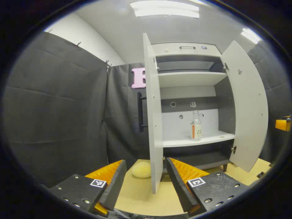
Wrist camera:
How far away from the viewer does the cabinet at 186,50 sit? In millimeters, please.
517 millimeters

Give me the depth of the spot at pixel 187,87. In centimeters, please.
77.2 centimeters

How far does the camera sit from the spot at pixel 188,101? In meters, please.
0.763 meters

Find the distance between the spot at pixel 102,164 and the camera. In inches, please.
32.7 inches

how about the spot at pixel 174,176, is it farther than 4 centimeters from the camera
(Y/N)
Y

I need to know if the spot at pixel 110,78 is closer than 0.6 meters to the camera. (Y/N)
N

